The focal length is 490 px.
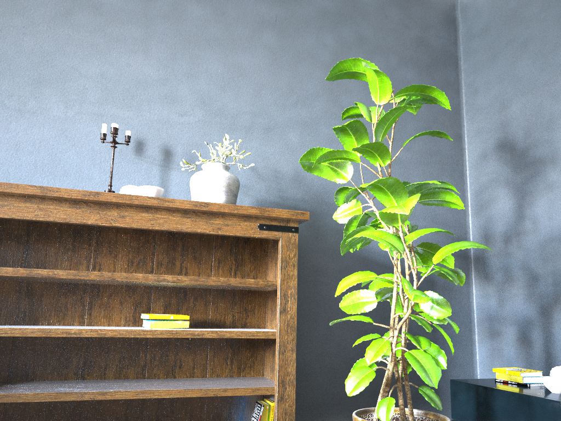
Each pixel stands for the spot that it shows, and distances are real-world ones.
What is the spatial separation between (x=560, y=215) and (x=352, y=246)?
120cm

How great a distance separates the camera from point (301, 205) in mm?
2812

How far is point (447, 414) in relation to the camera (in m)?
2.88

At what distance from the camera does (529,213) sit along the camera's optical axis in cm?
273

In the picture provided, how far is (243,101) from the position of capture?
9.21 ft

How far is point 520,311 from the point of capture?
273 cm

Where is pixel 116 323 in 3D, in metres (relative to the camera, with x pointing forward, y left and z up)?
(2.34, 0.79, -0.50)

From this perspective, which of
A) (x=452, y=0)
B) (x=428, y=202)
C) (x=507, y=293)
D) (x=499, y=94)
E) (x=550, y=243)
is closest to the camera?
(x=428, y=202)

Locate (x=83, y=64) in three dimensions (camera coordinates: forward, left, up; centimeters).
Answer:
(255, 103, 81)

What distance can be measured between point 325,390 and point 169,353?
884 mm

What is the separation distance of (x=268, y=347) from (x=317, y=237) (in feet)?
2.28

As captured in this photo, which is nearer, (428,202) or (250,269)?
(428,202)

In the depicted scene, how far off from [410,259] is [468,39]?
2.21 meters

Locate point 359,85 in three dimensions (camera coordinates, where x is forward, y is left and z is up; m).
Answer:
(3.09, -0.50, 0.85)

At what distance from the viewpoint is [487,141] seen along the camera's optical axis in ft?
10.2

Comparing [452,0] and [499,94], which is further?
[452,0]

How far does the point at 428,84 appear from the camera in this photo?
3.28 m

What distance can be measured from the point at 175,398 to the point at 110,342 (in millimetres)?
416

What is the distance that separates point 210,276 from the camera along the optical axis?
2522 mm

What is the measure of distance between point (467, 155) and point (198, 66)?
1847 millimetres

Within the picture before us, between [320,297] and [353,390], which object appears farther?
[320,297]

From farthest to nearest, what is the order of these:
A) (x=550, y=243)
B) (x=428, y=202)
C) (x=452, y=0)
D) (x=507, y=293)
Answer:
(x=452, y=0) > (x=507, y=293) > (x=550, y=243) > (x=428, y=202)

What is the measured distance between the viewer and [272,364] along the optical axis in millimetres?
2413
